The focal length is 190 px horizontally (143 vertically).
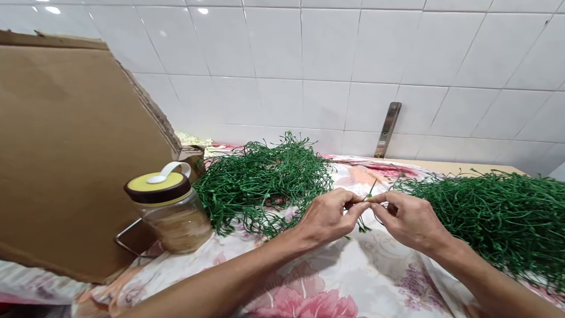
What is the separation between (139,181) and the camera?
29.0cm

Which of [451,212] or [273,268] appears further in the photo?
[451,212]

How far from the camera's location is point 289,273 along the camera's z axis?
0.922 feet

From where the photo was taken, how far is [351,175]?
1.761 ft

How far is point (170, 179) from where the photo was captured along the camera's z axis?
29.6 centimetres

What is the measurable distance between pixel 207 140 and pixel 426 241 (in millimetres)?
840

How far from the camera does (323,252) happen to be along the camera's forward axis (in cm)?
30.2

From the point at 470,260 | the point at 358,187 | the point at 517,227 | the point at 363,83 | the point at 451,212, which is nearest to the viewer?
the point at 470,260

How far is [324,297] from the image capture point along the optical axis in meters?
0.234

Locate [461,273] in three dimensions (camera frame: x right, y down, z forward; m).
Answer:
(0.214, 0.184, 0.166)

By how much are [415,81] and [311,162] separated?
44.2 cm

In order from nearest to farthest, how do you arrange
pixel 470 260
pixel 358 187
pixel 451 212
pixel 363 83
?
1. pixel 470 260
2. pixel 451 212
3. pixel 358 187
4. pixel 363 83

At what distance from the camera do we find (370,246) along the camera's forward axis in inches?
11.80

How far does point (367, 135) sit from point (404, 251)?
50.8cm

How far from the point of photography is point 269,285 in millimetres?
270

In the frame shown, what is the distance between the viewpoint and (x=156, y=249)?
384 millimetres

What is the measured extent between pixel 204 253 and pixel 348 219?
261mm

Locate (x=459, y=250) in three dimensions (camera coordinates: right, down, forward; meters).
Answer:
(0.221, 0.152, 0.176)

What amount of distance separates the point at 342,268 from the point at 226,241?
8.78 inches

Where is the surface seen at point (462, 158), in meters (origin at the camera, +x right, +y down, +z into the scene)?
(0.698, -0.011, 0.588)

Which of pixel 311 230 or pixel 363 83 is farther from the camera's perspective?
pixel 363 83

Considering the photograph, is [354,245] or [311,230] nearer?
[311,230]

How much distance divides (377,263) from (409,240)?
10.8 centimetres
